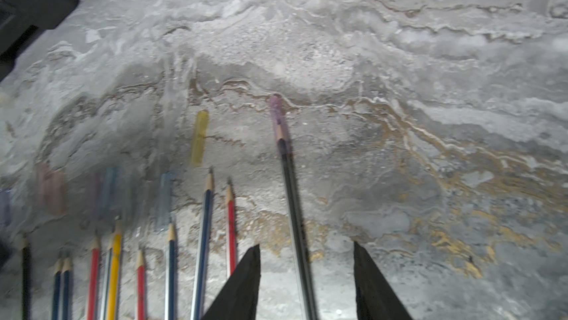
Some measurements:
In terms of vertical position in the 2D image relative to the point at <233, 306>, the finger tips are further up.
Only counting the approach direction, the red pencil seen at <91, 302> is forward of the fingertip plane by 55 millimetres.
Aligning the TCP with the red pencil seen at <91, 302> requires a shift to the left.
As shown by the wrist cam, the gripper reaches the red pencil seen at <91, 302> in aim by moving down.
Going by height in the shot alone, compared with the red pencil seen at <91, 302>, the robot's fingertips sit higher.
